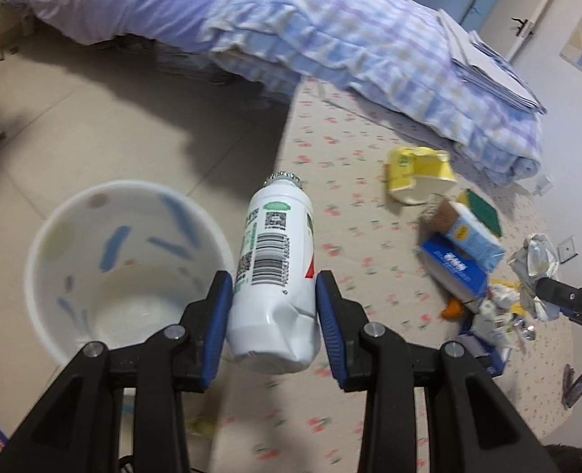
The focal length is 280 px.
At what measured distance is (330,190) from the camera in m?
0.296

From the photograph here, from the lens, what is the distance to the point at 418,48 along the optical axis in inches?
13.61

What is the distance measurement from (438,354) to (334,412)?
0.156 m

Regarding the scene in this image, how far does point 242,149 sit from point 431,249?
568 millimetres

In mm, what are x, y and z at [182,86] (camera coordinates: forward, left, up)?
(751, 349, 481)

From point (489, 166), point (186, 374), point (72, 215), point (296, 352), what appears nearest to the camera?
point (186, 374)

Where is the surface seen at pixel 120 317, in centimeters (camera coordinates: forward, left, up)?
(32.1, 23.4, -11.9)

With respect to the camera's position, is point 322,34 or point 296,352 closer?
point 296,352

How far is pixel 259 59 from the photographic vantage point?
44.1 cm

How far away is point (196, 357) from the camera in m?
0.071

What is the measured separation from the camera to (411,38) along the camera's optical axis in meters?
0.346

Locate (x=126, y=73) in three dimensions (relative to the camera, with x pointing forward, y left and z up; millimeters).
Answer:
(701, 563, 549)

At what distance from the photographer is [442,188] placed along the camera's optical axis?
0.348 meters

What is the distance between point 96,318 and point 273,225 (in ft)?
1.047

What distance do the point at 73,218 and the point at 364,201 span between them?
30.5cm

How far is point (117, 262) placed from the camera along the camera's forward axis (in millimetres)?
322

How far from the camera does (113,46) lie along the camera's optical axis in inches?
28.67

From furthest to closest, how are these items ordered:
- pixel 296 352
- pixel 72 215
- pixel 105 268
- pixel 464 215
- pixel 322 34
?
pixel 322 34 → pixel 105 268 → pixel 464 215 → pixel 72 215 → pixel 296 352

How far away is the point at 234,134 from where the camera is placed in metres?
0.721

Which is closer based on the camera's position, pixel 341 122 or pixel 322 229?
pixel 322 229

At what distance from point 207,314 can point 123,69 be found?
1028 millimetres

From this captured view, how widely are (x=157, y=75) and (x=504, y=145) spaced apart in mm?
1002

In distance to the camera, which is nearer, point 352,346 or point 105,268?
point 352,346
